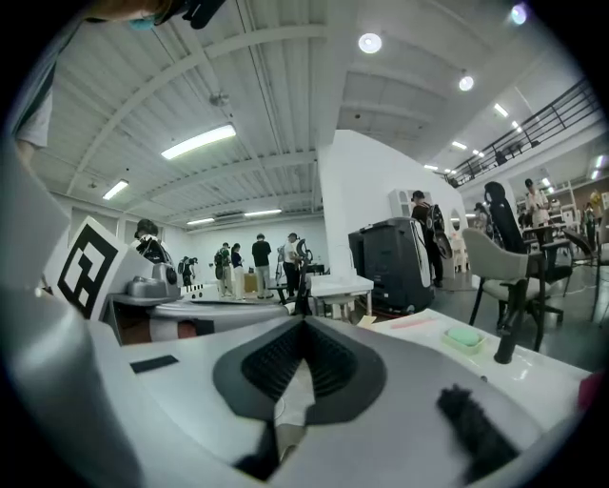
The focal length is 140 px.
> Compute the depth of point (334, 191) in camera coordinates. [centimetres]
Roughly 183.7 centimetres
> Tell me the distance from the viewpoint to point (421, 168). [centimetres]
Roughly 274.2 centimetres
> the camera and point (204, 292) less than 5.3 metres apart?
Yes
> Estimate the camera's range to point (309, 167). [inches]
Roughly 109.6 inches
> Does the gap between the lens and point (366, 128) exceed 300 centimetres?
Yes
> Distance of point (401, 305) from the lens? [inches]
Roughly 47.2 inches
